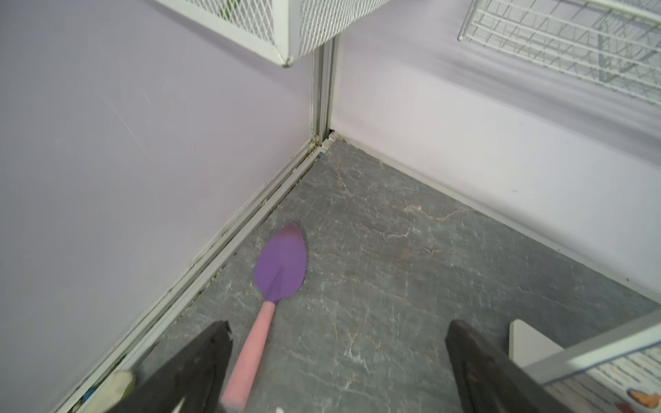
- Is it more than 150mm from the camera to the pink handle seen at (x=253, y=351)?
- yes
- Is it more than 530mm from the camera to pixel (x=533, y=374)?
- no
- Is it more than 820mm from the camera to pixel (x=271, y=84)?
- no
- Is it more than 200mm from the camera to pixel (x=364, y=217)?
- yes
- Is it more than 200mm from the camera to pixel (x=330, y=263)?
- yes
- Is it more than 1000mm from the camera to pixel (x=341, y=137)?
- no
